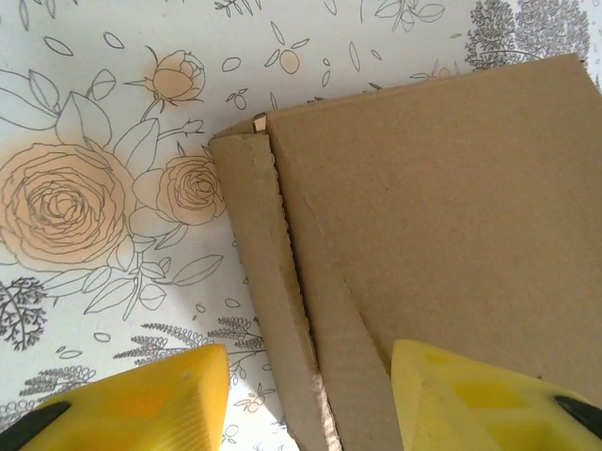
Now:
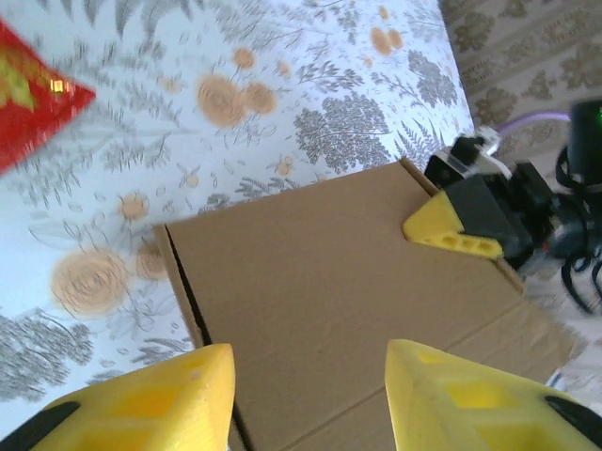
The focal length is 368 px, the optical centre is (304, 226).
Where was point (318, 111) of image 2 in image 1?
[510, 5]
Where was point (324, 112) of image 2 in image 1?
[518, 10]
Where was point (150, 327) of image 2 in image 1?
[157, 303]
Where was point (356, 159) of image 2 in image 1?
hidden
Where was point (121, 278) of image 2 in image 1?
[124, 208]
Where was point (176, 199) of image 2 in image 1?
[254, 87]
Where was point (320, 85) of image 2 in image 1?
out of view
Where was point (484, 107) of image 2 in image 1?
out of view
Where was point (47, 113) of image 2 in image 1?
out of view
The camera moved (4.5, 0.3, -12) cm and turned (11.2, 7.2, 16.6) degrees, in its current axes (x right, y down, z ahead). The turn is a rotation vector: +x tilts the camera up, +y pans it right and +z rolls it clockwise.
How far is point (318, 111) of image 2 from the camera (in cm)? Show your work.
In image 1: (510, 5)
Lens distortion: small
Corrected for the turn = (510, 5) rotated by (-11.2, -7.2, -16.6) degrees = (386, 65)
Shift in x = 386 - 318 = 68 px
Pixels from centre = 386 - 304 = 82 px
Depth = (focal length * move right - pixels from centre * move ahead) / shift = (368 * 4.5 - 82 * (-12)) / 68 = (1656 - (-984)) / 68 = 2640 / 68 = 38.8 cm
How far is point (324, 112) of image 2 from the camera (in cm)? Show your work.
In image 1: (518, 10)
Lens distortion: small
Corrected for the turn = (518, 10) rotated by (-11.2, -7.2, -16.6) degrees = (394, 68)
Shift in x = 394 - 324 = 70 px
Pixels from centre = 394 - 304 = 90 px
Depth = (focal length * move right - pixels from centre * move ahead) / shift = (368 * 4.5 - 90 * (-12)) / 70 = (1656 - (-1080)) / 70 = 2736 / 70 = 39.1 cm
